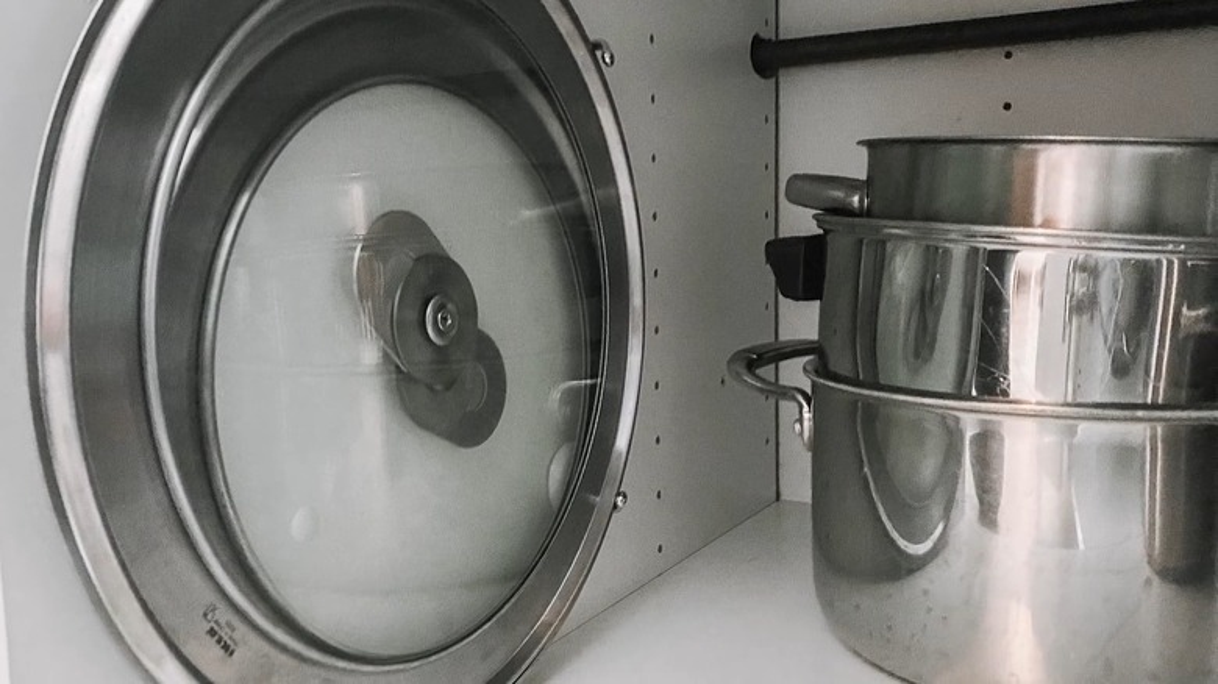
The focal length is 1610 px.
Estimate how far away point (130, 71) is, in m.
0.496
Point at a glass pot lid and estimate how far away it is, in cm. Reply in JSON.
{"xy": [397, 370], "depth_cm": 59.9}
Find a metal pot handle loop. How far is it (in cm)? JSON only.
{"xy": [770, 388], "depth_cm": 67.6}
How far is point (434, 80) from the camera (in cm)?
61.3
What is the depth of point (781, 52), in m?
0.854
